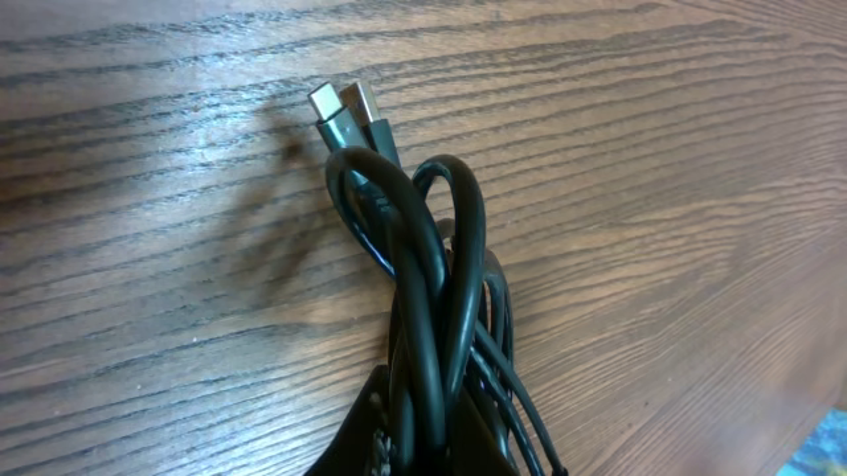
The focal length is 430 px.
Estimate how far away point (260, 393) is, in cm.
14.9
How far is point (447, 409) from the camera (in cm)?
7.5
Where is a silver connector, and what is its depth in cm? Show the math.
Pixel: (357, 94)
Opposite edges: (352, 85), (370, 122)
Apparent span = sqrt((370 - 352)**2 + (122 - 85)**2) = 41 px
True span ~ 1.4 cm
Distance from the camera = focal length * true span / apparent span = 430 * 1.4 / 41 = 14.7 cm
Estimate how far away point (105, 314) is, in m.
0.118
